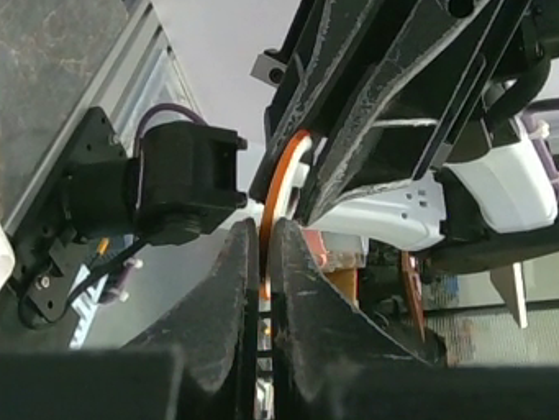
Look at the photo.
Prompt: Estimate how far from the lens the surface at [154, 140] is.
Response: ~18.9 inches

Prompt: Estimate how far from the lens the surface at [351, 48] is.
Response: ~7.2 inches

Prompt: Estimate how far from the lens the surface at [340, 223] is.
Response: ~20.9 inches

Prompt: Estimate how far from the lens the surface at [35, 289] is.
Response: ~18.8 inches

